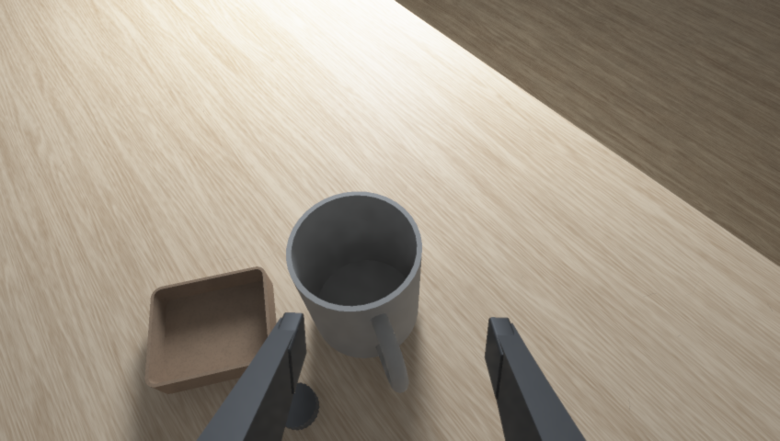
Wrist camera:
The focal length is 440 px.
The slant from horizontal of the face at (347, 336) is 90 deg.
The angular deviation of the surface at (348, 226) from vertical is 0 deg.
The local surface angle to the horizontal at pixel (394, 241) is 90 deg.
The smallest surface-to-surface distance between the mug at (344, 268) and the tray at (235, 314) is 2.8 centimetres.
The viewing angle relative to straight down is 32 deg.
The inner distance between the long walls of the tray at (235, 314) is 6.7 centimetres.
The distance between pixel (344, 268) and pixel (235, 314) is 8.7 centimetres.
